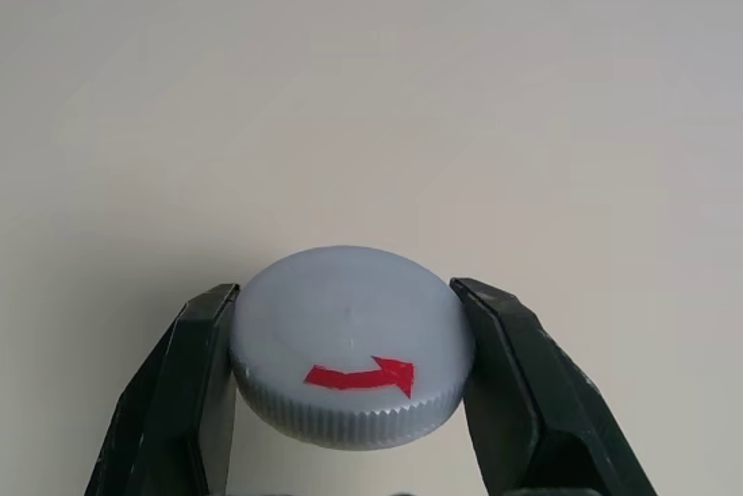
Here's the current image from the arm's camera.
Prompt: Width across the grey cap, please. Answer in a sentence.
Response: I'd say 4.9 cm.

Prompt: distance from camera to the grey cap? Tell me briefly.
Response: 10.5 cm from the camera.

